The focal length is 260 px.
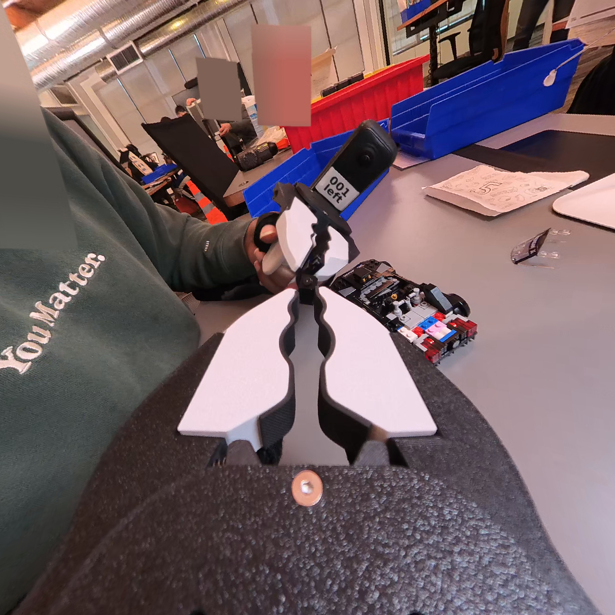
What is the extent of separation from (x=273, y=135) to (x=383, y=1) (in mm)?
3898

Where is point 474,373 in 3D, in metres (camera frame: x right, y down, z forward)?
(0.132, 0.053, 0.204)

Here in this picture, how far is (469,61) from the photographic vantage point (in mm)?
2749

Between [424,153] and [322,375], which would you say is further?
[424,153]

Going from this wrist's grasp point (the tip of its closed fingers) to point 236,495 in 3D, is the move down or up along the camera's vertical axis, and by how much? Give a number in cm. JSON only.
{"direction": "down", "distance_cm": 4.3}

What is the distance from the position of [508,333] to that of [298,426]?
19.6cm

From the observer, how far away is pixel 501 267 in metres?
0.27

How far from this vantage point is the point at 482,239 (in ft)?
1.04

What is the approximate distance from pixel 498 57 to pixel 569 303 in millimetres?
3949

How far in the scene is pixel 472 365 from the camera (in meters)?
0.21

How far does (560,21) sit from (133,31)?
19.794 ft

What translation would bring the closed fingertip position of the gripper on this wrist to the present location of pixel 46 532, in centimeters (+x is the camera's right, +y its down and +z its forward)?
(-16.5, 15.1, 1.9)

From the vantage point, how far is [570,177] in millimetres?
337

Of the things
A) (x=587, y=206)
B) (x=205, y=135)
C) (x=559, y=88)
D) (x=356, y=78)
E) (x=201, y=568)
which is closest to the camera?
(x=201, y=568)

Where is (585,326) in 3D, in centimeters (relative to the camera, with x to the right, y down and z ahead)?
(21.6, 1.5, 20.0)

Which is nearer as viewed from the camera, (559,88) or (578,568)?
(578,568)

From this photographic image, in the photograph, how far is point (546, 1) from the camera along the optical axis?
2283 millimetres

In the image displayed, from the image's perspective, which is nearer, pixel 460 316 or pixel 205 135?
pixel 460 316

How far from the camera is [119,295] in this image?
0.848 feet

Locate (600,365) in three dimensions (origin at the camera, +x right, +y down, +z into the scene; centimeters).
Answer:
(20.2, 4.0, 17.8)

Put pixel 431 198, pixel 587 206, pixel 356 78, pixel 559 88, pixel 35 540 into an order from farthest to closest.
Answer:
pixel 356 78 → pixel 559 88 → pixel 431 198 → pixel 587 206 → pixel 35 540

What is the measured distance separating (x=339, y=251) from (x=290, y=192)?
0.07 metres

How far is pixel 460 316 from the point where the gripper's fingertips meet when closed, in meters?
0.15

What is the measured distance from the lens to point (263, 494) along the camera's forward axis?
0.159ft

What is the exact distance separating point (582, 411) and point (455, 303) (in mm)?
104

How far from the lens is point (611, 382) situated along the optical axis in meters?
0.17

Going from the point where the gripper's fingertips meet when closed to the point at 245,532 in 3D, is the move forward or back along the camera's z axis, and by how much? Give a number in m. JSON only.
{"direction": "back", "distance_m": 0.100}
